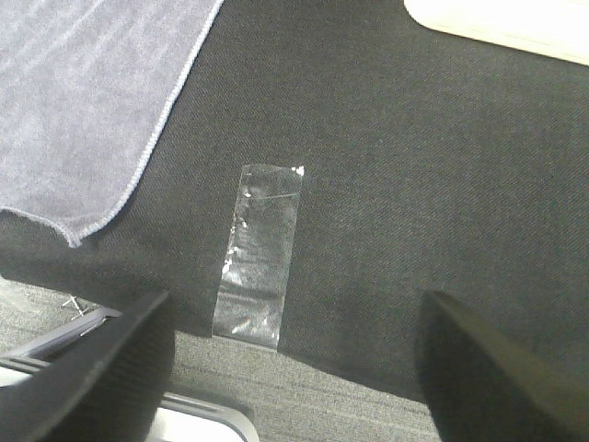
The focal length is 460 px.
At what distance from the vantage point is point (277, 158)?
34.8 centimetres

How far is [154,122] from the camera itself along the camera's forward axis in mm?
357

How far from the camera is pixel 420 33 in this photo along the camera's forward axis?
1.232 feet

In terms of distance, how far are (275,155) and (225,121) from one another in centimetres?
4.8

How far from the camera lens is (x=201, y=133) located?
1.164 ft

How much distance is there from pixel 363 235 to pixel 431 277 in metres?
0.055

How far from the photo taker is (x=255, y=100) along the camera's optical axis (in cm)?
36.2

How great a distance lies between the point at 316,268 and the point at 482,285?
4.56 inches

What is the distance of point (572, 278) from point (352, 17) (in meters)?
0.258

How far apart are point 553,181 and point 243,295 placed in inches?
9.45

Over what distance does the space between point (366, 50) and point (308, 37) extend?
48mm

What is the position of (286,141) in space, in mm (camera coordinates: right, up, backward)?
(-6, 49, -352)

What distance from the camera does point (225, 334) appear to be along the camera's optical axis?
31.5 cm

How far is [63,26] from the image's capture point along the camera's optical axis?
0.381m

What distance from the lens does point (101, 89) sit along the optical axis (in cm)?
36.5

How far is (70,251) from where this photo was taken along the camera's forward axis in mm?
332

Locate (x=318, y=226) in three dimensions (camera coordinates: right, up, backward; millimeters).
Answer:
(18, -16, -334)

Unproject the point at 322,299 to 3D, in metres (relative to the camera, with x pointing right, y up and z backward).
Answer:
(0.019, -0.066, -0.320)
